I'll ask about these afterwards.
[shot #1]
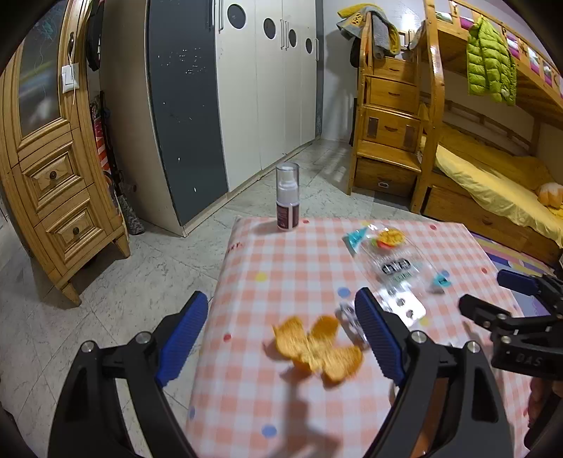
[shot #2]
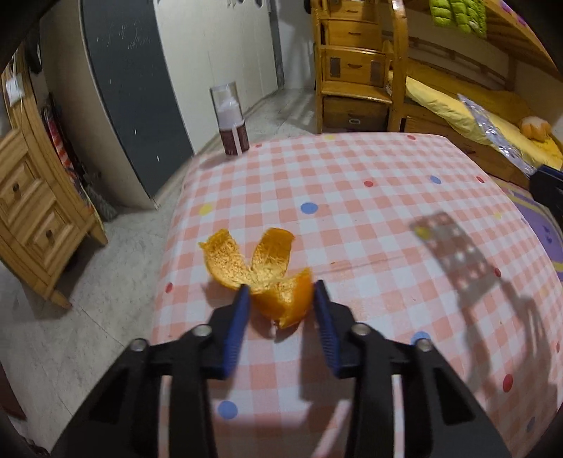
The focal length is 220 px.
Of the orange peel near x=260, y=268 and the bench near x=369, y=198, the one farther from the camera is the bench.
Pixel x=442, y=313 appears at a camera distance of 4 inches.
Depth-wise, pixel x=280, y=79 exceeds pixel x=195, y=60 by 44 inches.
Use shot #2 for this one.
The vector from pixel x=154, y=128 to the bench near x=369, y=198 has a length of 37 inches.
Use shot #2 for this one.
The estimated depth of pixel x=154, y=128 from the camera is 29 inches.
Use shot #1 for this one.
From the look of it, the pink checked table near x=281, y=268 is 10 inches from the camera.
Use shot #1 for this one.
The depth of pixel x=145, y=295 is 28 inches.
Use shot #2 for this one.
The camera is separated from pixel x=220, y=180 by 9 inches.
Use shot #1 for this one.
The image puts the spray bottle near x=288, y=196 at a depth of 11 inches.
